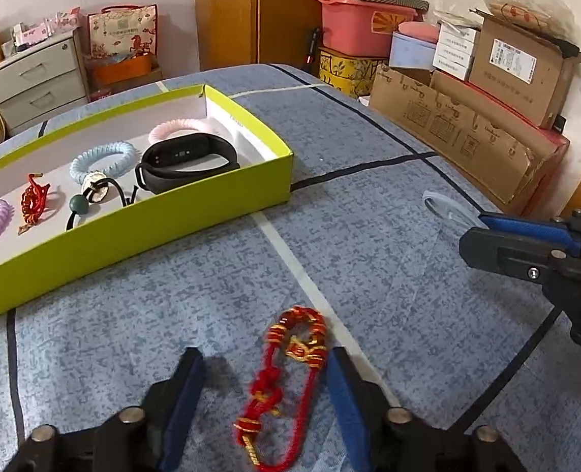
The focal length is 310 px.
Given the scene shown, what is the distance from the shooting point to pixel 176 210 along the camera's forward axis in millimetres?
145

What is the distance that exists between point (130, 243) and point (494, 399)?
19.3 cm

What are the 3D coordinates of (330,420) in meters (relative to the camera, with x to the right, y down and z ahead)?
(0.017, 0.069, 0.103)

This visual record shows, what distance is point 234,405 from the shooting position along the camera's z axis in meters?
0.104

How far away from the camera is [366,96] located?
3.118 feet

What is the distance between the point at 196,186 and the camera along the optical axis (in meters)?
0.143

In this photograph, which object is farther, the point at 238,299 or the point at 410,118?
the point at 410,118

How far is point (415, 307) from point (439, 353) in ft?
0.086

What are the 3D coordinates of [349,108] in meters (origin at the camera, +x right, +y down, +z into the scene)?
(0.062, -0.132, 0.299)

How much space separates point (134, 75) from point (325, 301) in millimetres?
1566

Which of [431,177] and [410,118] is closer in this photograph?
[431,177]

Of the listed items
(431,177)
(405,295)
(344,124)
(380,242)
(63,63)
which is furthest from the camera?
(63,63)

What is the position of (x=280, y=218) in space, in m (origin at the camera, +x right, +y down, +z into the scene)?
(-0.006, -0.010, 0.177)

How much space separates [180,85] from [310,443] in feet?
1.226

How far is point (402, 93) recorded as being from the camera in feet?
1.993

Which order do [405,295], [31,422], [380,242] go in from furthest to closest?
1. [380,242]
2. [405,295]
3. [31,422]

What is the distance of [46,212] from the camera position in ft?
0.550

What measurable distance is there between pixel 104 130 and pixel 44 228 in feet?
0.348

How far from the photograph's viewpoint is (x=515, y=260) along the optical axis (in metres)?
0.106

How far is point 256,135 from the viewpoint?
0.653 feet

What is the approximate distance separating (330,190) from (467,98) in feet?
2.390

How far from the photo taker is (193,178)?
0.171 m

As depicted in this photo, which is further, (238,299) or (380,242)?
(380,242)
